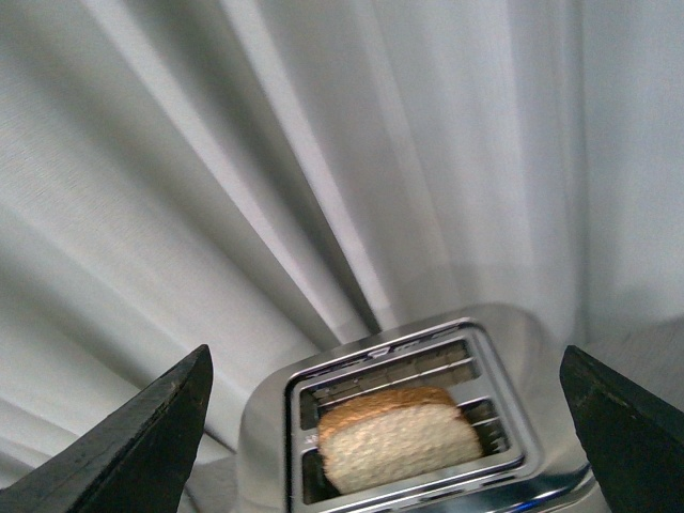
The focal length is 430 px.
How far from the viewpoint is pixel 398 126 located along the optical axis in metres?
0.343

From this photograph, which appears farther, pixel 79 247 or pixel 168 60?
pixel 79 247

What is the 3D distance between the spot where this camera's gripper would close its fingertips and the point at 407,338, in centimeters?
24.7

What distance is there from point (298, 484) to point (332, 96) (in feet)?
0.893

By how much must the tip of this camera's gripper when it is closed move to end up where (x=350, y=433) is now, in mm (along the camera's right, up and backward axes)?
(-3, -87, -171)

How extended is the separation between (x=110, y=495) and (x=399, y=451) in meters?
0.234

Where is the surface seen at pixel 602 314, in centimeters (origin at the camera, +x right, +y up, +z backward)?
(30.6, -6.3, -49.8)

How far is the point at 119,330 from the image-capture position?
17.05 inches

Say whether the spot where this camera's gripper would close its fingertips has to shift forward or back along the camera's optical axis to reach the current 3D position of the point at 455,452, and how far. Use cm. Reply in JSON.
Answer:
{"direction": "forward", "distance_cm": 16.3}

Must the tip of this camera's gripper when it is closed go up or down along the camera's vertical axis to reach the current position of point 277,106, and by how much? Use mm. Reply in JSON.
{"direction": "up", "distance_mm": 126}

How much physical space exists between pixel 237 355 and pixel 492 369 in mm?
233

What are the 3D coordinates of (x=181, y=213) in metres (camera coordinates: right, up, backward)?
(-0.128, 0.039, -0.337)

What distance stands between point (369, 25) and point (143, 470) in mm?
305

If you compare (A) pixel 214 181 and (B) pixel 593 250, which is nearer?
(A) pixel 214 181

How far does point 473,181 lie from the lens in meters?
0.362

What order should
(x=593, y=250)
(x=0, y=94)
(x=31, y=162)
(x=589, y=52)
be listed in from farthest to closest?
(x=593, y=250) > (x=589, y=52) > (x=31, y=162) > (x=0, y=94)

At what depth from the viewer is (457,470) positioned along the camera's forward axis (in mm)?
256

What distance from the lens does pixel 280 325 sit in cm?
41.4

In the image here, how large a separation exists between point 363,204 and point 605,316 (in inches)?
13.54

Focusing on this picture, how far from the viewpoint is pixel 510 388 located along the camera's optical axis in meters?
0.282

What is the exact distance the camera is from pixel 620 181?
382 millimetres

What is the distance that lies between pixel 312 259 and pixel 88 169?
18.3cm

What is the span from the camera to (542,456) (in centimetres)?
24.6

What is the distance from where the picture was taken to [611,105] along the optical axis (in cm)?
33.8

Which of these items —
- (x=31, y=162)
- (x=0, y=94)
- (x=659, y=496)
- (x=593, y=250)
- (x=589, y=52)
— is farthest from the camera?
(x=593, y=250)

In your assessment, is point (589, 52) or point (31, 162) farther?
point (589, 52)

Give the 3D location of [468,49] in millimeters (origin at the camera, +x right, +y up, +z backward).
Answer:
(83, 140, -280)
